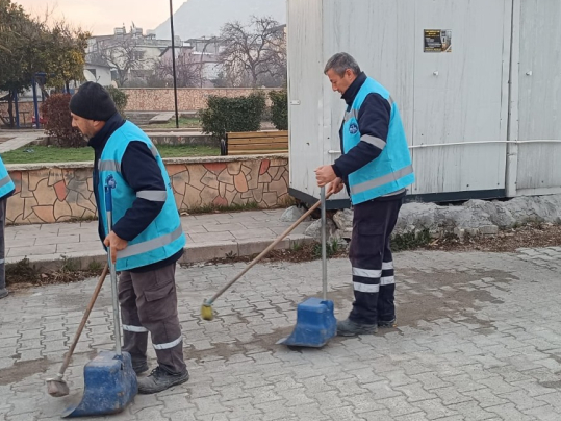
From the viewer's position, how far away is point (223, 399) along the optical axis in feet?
13.7

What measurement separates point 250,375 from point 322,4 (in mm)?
4123

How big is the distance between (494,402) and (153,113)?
40327mm

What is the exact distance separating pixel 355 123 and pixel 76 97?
5.99 feet

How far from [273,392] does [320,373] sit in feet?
1.25

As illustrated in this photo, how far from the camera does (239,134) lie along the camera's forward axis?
40.2 ft

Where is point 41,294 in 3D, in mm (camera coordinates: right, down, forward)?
(-2032, 717, 6642)

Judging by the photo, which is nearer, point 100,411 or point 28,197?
point 100,411

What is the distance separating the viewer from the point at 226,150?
12348 mm

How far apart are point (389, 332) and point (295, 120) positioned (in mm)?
3823

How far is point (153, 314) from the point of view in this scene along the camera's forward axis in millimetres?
4224

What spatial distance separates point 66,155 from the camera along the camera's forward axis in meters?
15.5

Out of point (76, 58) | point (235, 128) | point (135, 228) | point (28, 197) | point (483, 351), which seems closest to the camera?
point (135, 228)

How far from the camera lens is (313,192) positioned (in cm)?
805

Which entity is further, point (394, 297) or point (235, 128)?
point (235, 128)

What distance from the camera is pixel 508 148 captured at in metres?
8.21

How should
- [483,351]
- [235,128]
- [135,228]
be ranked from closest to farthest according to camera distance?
[135,228] → [483,351] → [235,128]

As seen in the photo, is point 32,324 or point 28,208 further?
point 28,208

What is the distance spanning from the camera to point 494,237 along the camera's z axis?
809 cm

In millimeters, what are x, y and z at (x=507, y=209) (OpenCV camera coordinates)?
(2481, -7, 8250)

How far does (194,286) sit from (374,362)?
8.22 feet

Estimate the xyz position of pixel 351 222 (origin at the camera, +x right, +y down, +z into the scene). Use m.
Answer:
(0.73, 0.12, 7.91)

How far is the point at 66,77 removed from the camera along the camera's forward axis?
94.3 feet
